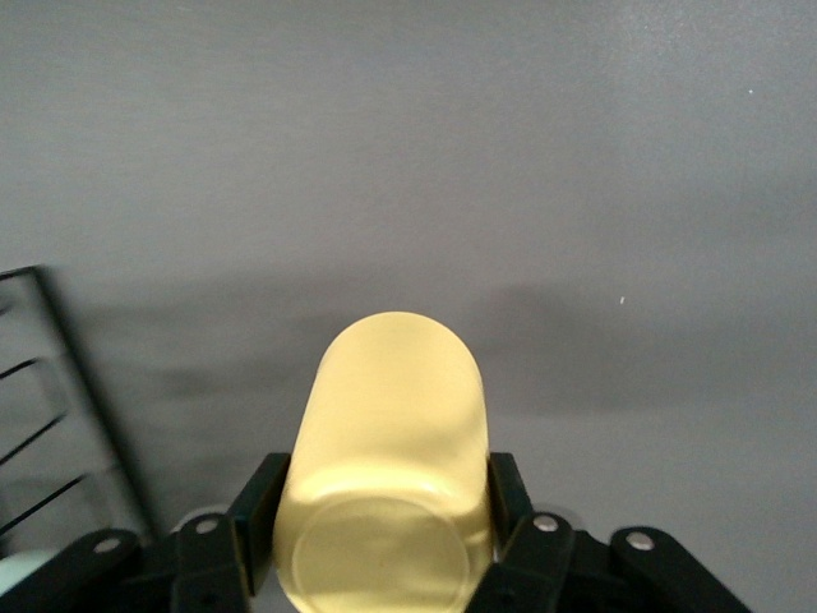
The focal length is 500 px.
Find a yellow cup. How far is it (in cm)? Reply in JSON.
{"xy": [384, 517], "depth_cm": 11.4}
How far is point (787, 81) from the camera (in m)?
0.246
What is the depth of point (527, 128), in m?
0.260
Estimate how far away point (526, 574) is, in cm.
8.9
